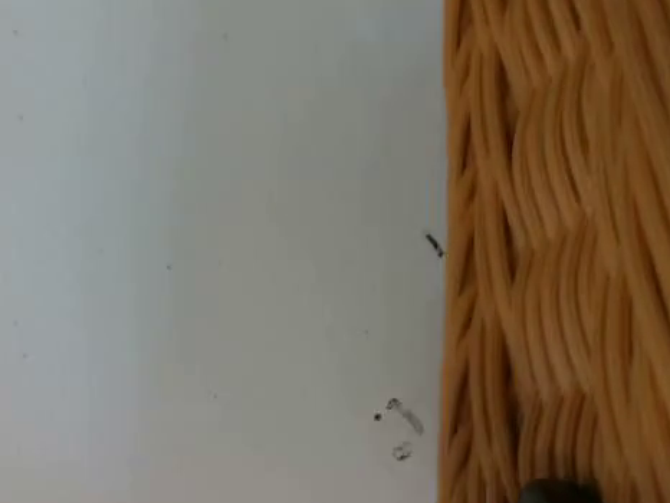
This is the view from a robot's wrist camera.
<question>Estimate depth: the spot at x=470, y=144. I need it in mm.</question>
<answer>It's about 165 mm away.</answer>
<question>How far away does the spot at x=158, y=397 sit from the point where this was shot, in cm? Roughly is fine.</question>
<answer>Somewhere near 18 cm.</answer>
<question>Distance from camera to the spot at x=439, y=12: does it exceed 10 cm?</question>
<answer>yep</answer>
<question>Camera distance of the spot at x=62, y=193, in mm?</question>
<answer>181 mm from the camera.</answer>
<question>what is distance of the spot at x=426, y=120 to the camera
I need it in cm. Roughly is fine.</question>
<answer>Somewhere near 22 cm.</answer>
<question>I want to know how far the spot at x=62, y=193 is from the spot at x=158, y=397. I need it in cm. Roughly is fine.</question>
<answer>It's about 5 cm.</answer>
